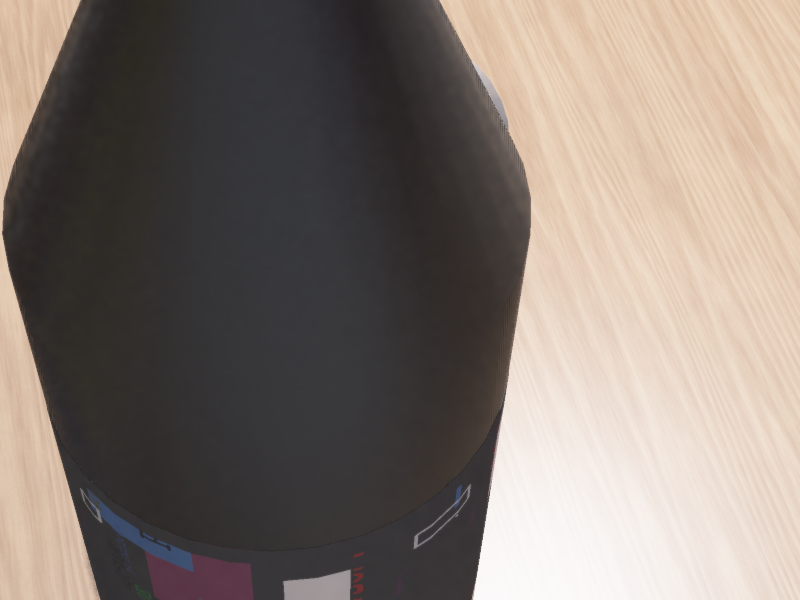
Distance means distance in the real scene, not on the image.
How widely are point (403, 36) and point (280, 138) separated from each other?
0.020 meters

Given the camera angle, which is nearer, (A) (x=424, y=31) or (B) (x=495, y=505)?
(A) (x=424, y=31)

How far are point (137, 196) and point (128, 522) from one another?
0.221 ft

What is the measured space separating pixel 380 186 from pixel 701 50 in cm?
34.5

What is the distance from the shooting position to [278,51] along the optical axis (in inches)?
6.89

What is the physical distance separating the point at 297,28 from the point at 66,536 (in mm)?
251

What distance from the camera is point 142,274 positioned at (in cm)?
19.2

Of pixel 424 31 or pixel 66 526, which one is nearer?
pixel 424 31

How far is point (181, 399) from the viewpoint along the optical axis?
0.200 metres

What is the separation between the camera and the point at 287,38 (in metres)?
0.175

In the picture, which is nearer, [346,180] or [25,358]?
[346,180]

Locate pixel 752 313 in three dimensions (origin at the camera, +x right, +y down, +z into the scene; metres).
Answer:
(0.102, 0.004, 0.446)

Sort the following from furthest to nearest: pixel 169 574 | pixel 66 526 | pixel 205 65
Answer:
pixel 66 526, pixel 169 574, pixel 205 65

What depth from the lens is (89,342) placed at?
0.202 m

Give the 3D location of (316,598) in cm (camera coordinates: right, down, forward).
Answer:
(-1.3, 4.7, 24.3)

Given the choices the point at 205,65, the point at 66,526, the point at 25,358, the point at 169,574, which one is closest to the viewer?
the point at 205,65

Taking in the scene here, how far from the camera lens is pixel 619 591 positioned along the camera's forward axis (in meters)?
0.392

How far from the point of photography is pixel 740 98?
498 millimetres

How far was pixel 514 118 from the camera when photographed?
1.605 ft

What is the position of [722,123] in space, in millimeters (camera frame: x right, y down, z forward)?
(103, -56, 491)

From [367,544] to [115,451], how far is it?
0.137 feet

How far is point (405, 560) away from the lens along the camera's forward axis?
24.6 centimetres

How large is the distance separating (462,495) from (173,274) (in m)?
0.075
